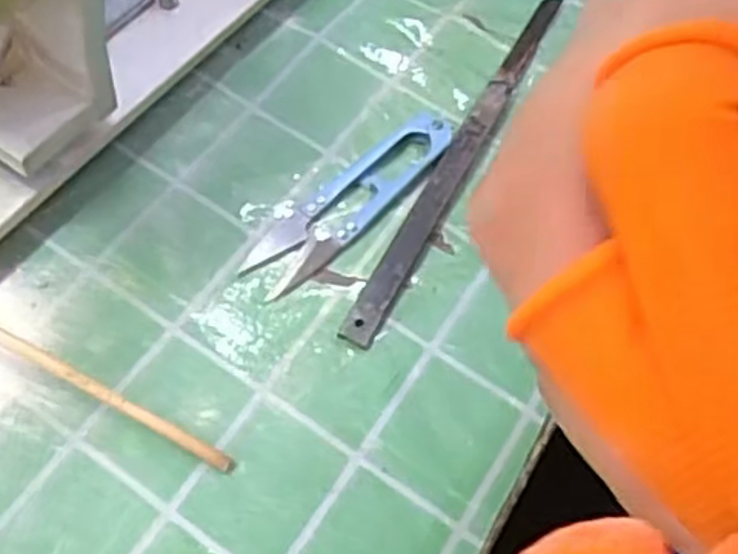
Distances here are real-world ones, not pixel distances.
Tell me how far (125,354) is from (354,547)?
9.9 cm

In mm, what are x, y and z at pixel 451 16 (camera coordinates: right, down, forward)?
(37, -118, 387)

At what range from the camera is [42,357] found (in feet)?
0.890

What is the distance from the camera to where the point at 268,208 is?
330 mm

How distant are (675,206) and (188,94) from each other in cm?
28.3

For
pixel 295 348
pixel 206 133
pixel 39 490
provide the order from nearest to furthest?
pixel 39 490 → pixel 295 348 → pixel 206 133

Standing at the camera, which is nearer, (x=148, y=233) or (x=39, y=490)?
(x=39, y=490)

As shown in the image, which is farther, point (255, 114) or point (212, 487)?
point (255, 114)

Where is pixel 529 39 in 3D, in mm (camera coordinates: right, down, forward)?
(72, -107, 387)

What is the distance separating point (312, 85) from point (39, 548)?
203 mm

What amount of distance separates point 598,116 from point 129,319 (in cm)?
22.9

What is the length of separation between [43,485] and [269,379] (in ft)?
0.254

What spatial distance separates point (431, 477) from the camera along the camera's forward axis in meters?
0.287

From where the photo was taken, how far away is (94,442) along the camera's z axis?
0.918ft

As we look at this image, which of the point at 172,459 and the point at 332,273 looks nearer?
the point at 172,459

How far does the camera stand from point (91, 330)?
29.8 cm

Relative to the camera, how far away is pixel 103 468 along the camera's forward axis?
27.6 centimetres

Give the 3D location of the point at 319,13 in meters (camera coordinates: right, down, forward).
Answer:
(-0.022, -0.118, 0.382)

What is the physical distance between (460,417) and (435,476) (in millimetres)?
22

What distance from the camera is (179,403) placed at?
29.0 centimetres

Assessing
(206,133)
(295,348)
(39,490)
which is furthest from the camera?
(206,133)

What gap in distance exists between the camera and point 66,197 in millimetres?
320

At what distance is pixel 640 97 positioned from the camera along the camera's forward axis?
0.100 meters
